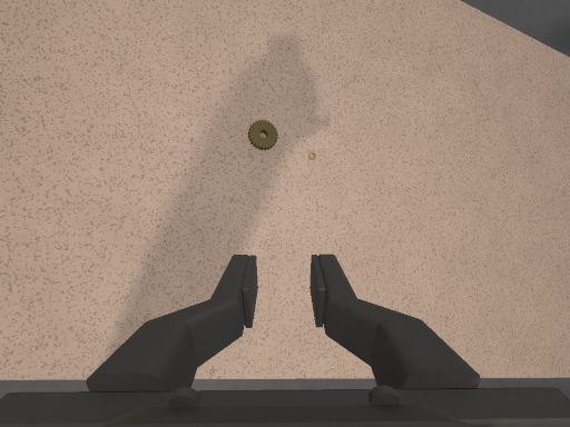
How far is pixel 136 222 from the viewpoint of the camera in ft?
0.847

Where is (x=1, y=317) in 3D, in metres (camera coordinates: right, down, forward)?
(-0.273, 0.100, 0.224)

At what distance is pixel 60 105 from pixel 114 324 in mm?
240

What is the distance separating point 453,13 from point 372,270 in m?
0.466

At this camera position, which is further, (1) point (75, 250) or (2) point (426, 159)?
(2) point (426, 159)

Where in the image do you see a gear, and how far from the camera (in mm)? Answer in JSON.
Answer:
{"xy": [263, 129], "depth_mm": 291}

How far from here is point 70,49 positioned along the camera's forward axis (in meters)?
0.251

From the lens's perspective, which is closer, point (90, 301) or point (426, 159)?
point (90, 301)

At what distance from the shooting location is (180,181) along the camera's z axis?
0.272 metres

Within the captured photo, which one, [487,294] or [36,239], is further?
[487,294]

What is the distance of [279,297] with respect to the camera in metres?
0.295

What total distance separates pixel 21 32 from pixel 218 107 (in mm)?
204

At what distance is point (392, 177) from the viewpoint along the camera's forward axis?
35.0 cm

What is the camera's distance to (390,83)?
35.9cm

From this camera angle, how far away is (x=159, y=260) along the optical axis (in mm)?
262

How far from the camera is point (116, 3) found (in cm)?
26.5

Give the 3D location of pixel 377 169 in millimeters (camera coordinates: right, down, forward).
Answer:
(138, -65, 344)

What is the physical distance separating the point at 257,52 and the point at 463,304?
0.486m
